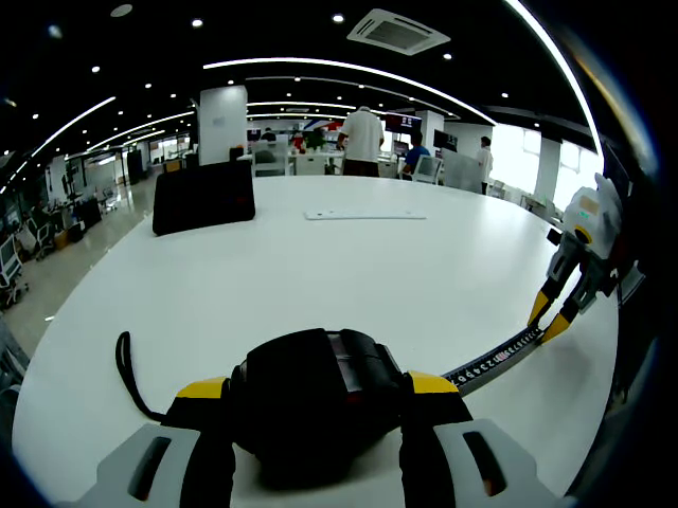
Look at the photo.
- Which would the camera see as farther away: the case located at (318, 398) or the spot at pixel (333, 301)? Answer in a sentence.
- Comparing how far the case located at (318, 398) and the spot at pixel (333, 301) are from the camera, the farther is the spot at pixel (333, 301).
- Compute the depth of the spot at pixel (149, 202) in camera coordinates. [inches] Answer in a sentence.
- Looking through the camera, the spot at pixel (149, 202) is about 115.8in away.
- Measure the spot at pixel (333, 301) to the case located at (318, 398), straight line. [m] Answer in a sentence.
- The spot at pixel (333, 301) and the case located at (318, 398) are 0.164m apart.
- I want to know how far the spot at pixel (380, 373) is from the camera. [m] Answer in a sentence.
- In camera coordinates, the spot at pixel (380, 373) has a depth of 0.083m.
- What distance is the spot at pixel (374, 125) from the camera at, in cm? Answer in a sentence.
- In camera coordinates, the spot at pixel (374, 125) has a depth of 221.4cm.
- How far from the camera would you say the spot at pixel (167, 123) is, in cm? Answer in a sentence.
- Seen from the camera, the spot at pixel (167, 123) lies at a depth of 382.2cm.
